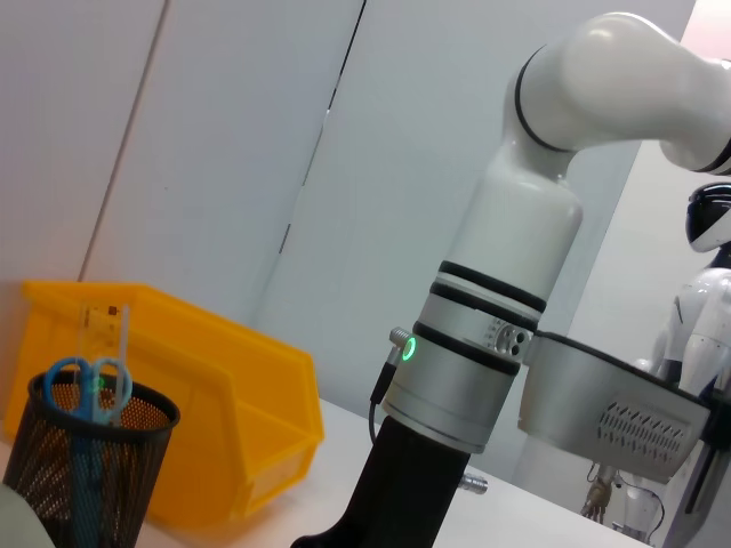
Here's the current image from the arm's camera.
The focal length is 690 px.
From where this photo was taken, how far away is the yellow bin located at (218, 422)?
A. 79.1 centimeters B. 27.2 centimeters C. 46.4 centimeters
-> C
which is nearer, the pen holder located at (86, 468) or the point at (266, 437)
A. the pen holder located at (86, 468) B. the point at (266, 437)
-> A
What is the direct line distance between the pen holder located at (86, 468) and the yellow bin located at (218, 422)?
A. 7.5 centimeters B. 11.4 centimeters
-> B
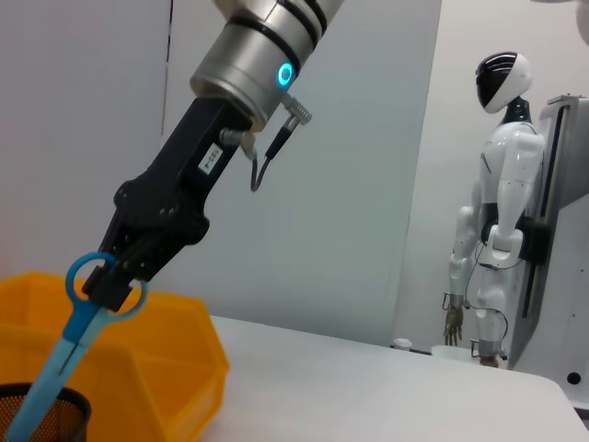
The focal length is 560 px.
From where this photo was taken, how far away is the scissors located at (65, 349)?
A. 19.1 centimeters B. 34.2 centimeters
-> B
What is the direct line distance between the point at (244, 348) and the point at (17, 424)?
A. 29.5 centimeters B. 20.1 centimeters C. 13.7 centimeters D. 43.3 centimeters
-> D
